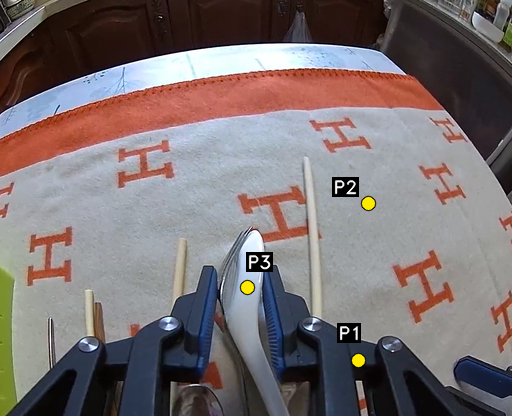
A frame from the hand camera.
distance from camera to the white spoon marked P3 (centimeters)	13.7
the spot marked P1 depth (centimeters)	6.8
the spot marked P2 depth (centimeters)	19.1
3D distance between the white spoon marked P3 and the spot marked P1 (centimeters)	7.8
